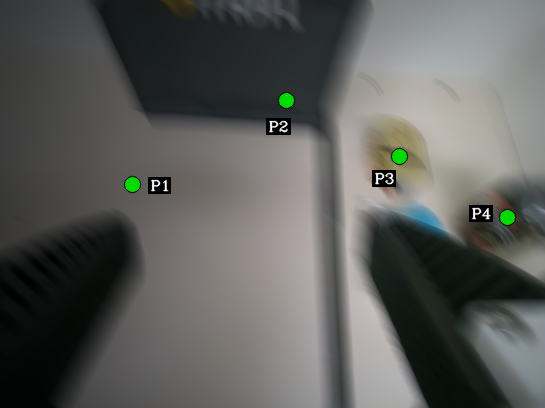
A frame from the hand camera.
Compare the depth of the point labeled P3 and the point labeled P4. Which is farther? the point labeled P3
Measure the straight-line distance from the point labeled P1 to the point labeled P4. 485 mm
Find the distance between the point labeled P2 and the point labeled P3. 182 mm
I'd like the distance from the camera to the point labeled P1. 476 mm
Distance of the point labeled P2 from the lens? 488 mm
